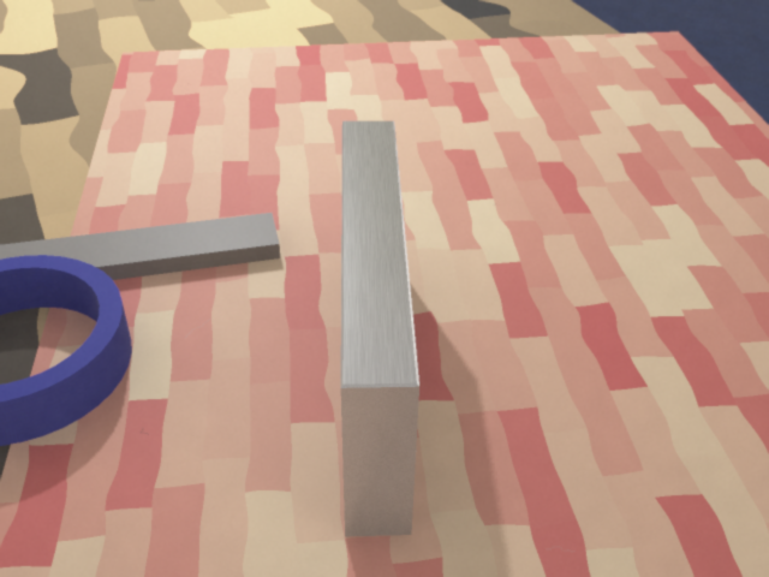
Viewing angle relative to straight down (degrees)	51
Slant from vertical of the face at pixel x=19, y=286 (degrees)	0
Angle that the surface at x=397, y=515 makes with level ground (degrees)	90
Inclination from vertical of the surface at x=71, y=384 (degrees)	1
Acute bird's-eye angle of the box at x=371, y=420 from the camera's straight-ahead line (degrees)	3
